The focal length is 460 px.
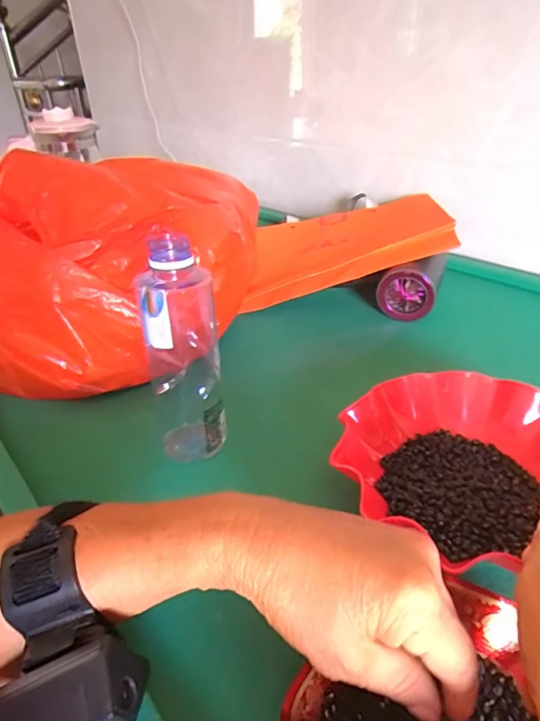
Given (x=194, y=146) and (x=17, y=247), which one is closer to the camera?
(x=17, y=247)

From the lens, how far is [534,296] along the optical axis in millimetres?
583

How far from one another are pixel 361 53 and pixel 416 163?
0.586ft

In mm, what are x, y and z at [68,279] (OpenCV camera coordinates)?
(-179, -72, 411)

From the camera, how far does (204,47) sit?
86.4cm

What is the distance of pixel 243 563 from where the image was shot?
196 millimetres

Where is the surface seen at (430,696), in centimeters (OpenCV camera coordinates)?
(6.9, 14.4, 19.9)

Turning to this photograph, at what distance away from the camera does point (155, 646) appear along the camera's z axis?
25.5 cm

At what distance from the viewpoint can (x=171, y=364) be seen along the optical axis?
390 millimetres

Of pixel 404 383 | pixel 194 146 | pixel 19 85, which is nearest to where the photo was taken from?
pixel 404 383

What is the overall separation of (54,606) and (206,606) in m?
0.10

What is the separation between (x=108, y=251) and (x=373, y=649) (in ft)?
1.24

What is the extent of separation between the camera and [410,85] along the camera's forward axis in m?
0.65

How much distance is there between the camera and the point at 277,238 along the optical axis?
2.412 feet

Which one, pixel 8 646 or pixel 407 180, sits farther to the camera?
pixel 407 180

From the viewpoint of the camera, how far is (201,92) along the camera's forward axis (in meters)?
0.94

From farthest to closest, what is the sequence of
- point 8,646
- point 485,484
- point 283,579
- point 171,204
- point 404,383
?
point 171,204, point 404,383, point 485,484, point 8,646, point 283,579

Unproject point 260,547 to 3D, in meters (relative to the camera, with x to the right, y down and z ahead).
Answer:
(-0.004, 0.079, 0.197)

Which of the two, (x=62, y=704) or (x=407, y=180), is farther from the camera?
(x=407, y=180)

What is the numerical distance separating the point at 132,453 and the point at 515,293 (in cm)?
49.6

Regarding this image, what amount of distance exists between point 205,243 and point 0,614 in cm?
33.8

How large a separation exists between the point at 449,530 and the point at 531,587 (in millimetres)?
108

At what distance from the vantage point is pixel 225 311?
1.745ft
